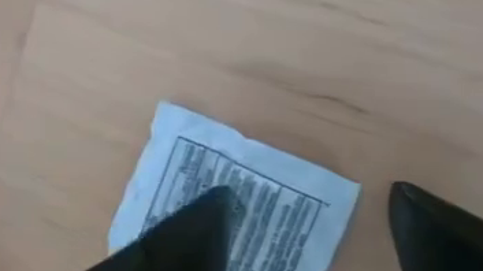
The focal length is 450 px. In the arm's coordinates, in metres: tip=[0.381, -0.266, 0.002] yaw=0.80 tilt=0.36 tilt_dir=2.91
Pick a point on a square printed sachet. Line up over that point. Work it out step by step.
Square printed sachet: pixel (236, 212)
Where the gripper would land: (309, 201)
Gap right in the image ≈ -0.016 m
Gap up in the image ≈ -0.002 m
Image right, in the arm's axes = (cos(yaw), sin(yaw)) = (cos(0.80), sin(0.80)) = (0.697, 0.717)
Image up, in the arm's axes = (-sin(yaw), cos(yaw)) = (-0.717, 0.697)
Move = gap right × image right + gap up × image up = -0.016 × (0.697, 0.717) + (-0.002) × (-0.717, 0.697) = (-0.010, -0.013) m
Target = tip + move = (0.381, -0.266) + (-0.010, -0.013) = (0.371, -0.279) m
Length of the move = √((-0.010)² + (-0.013)²) = 0.016 m
Lined up before the move (within 0.02 m)? 0.016 < 0.02, so yes
